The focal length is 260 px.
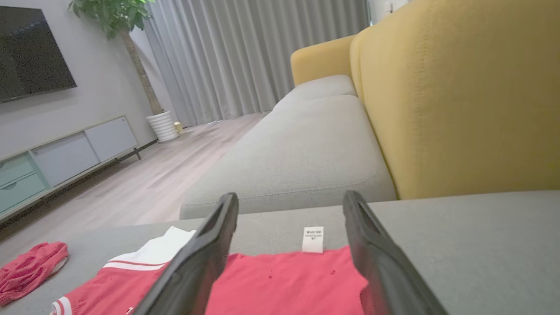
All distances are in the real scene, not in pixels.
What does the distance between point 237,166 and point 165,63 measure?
12.606ft

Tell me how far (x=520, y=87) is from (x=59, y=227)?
7.469 ft

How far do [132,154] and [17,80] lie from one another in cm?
122.4

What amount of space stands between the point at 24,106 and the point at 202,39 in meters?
2.246

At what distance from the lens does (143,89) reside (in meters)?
3.582

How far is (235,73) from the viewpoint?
3.876m

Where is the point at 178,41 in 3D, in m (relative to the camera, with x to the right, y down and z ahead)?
(-1.428, -1.641, 3.845)

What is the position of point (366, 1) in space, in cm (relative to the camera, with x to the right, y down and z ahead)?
(105.6, -189.5, 326.7)

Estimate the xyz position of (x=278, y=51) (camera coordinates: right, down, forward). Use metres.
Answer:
(-0.019, -1.433, 3.672)

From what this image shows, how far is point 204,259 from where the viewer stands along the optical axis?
0.077 metres

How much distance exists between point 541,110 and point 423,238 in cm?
30.3

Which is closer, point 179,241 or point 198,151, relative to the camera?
point 179,241

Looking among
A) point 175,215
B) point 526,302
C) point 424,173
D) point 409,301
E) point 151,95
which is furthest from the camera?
point 151,95

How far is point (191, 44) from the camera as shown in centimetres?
382.9

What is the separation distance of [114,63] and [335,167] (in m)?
3.563

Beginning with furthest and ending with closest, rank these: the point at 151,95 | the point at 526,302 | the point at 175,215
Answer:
the point at 151,95, the point at 175,215, the point at 526,302

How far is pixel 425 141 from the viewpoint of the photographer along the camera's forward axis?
462mm

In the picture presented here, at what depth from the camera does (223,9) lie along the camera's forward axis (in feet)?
11.813

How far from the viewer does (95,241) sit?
20.95 inches

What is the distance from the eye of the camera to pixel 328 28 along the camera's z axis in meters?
3.458

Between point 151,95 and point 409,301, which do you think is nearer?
point 409,301

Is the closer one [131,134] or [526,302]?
[526,302]

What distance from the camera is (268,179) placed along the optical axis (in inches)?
25.76
